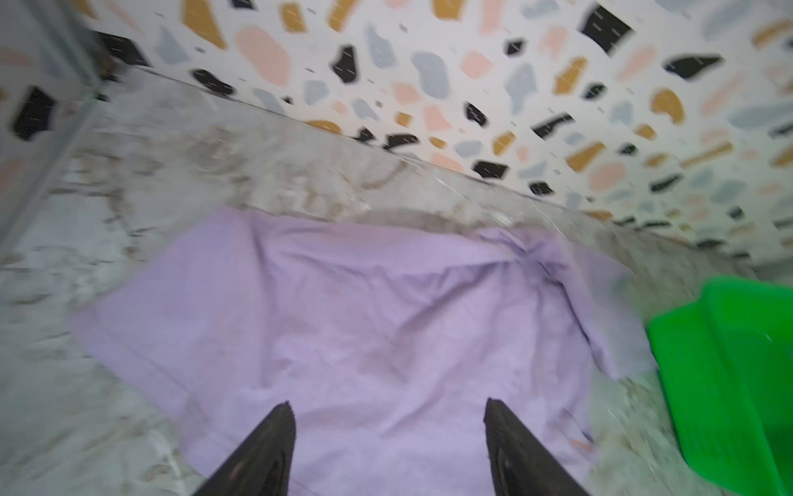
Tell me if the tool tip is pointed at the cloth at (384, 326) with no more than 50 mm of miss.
no

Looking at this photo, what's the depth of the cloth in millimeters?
310 mm

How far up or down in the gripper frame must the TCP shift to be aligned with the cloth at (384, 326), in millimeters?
113 mm down

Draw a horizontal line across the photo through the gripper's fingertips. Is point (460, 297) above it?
yes

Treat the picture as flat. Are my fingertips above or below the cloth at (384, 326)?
below

